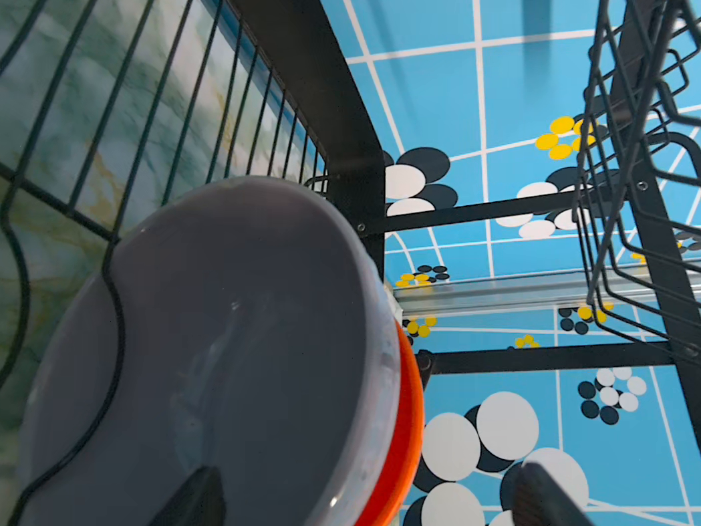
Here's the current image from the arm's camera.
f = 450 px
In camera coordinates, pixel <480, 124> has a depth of 40 cm.
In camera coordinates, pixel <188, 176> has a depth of 24 cm.
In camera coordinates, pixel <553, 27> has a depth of 32 cm.
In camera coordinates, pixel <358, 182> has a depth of 35 cm.
